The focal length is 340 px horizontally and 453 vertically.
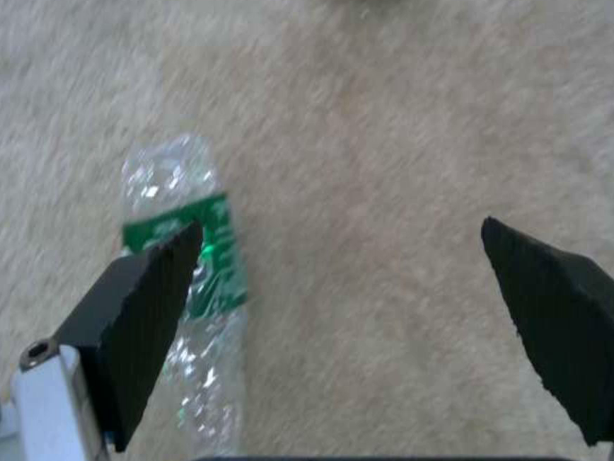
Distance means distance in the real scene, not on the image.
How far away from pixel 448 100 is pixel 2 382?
332 millimetres

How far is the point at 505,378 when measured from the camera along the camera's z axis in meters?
0.210

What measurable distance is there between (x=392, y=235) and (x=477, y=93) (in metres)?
0.107

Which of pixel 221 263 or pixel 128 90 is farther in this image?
pixel 128 90

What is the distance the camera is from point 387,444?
204 millimetres

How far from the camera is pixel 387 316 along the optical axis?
21.9 centimetres

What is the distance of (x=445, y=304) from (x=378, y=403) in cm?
6.6

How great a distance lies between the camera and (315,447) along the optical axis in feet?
0.672

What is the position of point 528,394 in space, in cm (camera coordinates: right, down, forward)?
(14.0, 7.8, 20.8)

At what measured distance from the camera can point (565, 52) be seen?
10.09 inches

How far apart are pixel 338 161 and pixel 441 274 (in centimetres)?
9.1

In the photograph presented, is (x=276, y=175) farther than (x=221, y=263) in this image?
Yes

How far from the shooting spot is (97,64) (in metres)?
0.259

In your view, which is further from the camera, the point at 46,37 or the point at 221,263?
the point at 46,37

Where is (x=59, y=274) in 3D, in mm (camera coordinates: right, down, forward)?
(-165, 22, 228)

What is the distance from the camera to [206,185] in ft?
0.751

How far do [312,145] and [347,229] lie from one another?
5.2 cm

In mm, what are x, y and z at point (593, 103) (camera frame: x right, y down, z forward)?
(216, -72, 247)

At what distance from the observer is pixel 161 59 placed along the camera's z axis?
0.259 meters

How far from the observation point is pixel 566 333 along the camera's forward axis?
0.083 metres

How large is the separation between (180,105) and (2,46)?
0.145 metres
